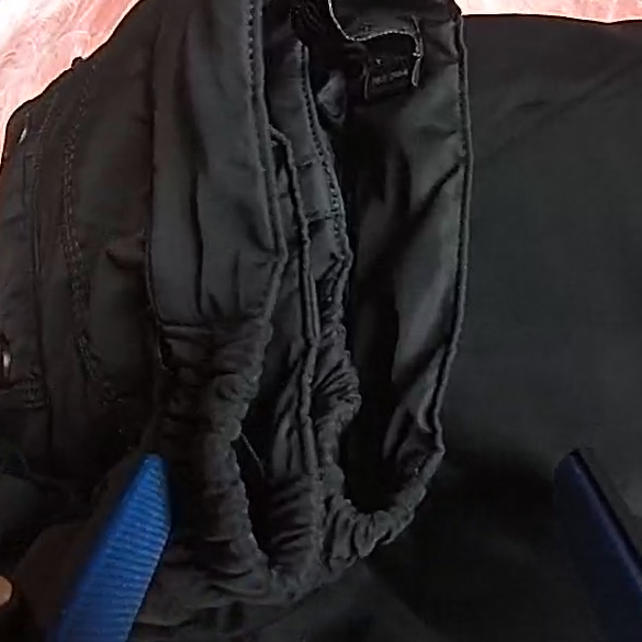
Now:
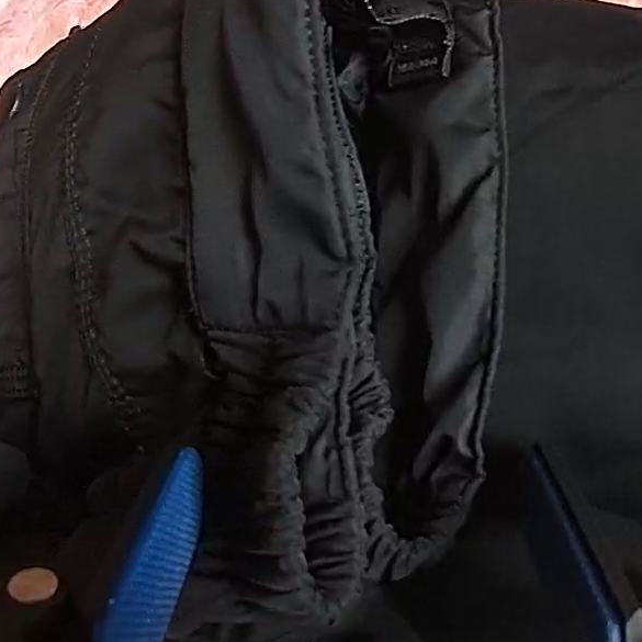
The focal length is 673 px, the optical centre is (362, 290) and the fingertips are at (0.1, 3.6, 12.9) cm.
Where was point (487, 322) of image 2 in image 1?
[450, 306]
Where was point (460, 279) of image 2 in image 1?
[426, 270]
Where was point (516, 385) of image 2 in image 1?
[499, 374]
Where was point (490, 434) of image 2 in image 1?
[452, 411]
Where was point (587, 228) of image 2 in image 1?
[562, 231]
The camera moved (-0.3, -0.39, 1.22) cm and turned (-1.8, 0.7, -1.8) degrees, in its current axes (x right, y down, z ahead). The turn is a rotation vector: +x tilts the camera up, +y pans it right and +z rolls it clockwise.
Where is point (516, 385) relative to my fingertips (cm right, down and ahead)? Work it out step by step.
Match in image 1: (499, 374)
Lens distortion: small
With the camera's turn undone = (499, 374) rotated by (1.8, -0.7, 1.8) degrees = (488, 357)
Parallax in x = 488 − 516 = -28 px
Pixels from centre = 488 − 362 = 126 px
Depth = (focal length × move right − pixels from centre × move ahead) / parallax = (673 × (-0.3) − 126 × 1.22) / (-28) = (-201.9 − 153.72) / (-28) = -355.62 / (-28) = 12.7 cm
Right of the camera = (x − centre x) × depth / focal length = (516 − 362) × 12.7 / 673 = 2.9 cm
Down from the camera = (y − centre y) × depth / focal length = (385 − 290) × 12.7 / 673 = 1.8 cm
Offset = (right, down, depth) − fingertips = (2.9, 1.8, 12.7) − (0.1, 3.6, 12.9) = (2.8, -1.8, -0.2) cm
Between the fingers? no
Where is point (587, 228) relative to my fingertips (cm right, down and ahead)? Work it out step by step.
Match in image 1: (562, 231)
Lens distortion: too large to triangulate
Estimated depth ≈ 12.7 cm
Right of the camera ≈ 4.4 cm
Down from the camera ≈ -1.2 cm
Offset = (right, down, depth) − fingertips = (4.4, -1.2, 12.7) − (0.1, 3.6, 12.9) = (4.3, -4.8, -0.2) cm
Between the fingers? no
